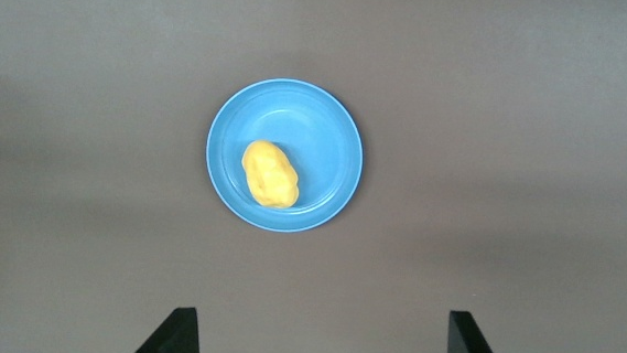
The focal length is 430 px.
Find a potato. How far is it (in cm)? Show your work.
Pixel: (270, 173)
Opposite edges: (259, 141), (281, 208)
Apparent span = √((281 - 259)² + (208 - 141)²) = 71 px
Physical span ≈ 8.7 cm
Distance = focal length · physical span / apparent span = 430 · 8.7 / 71 = 52.7 cm
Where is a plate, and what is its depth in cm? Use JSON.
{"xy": [332, 125], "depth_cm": 55.2}
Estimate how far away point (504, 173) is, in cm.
56.8
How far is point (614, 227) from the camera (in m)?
0.581
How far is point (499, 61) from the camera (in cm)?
54.5
